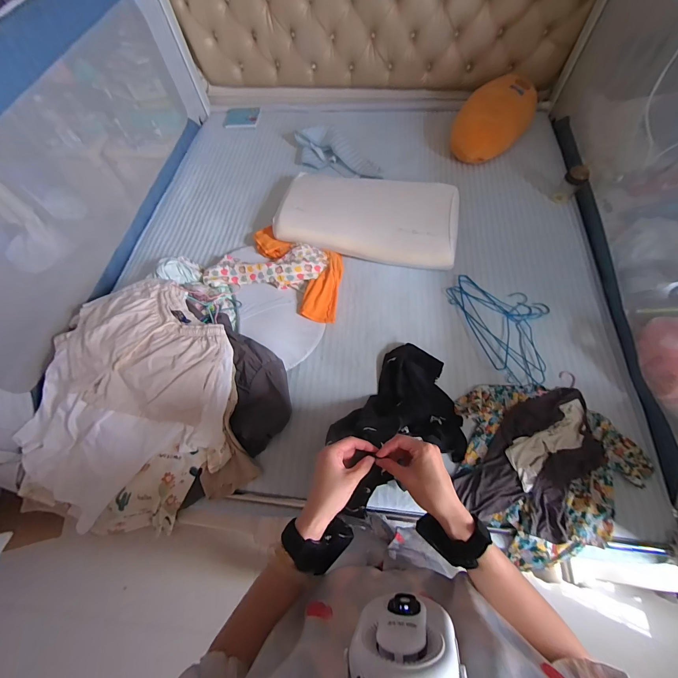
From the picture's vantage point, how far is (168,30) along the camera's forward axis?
4.288 ft

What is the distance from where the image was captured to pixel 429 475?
404 millimetres

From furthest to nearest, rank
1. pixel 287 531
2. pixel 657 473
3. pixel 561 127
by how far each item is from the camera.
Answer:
pixel 561 127 > pixel 657 473 > pixel 287 531

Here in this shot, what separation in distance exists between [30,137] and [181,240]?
91.7 cm

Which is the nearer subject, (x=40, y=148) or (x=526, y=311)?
(x=526, y=311)

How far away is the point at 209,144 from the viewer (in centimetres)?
148.8

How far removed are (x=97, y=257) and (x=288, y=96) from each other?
1.440 meters

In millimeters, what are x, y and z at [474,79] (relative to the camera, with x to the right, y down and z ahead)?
(633, -1213, 1434)

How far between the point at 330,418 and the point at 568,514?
632 millimetres

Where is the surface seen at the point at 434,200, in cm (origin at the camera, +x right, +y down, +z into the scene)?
(35.4, -51.1, 113.7)

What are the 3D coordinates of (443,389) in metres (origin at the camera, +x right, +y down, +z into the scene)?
(0.313, 0.152, 0.922)

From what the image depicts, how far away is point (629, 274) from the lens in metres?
1.055

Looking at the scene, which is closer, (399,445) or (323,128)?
(399,445)

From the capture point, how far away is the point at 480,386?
0.911 meters

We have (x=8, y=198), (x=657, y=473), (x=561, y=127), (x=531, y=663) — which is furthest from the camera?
(x=8, y=198)

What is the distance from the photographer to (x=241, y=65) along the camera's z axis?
148.5cm

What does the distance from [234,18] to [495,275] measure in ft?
5.163

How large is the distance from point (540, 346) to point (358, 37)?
1518 millimetres

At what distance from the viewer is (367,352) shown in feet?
3.259

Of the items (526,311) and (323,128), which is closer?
(526,311)

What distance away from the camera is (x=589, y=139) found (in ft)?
4.322

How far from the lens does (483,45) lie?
52.35 inches

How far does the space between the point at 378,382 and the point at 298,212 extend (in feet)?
2.279
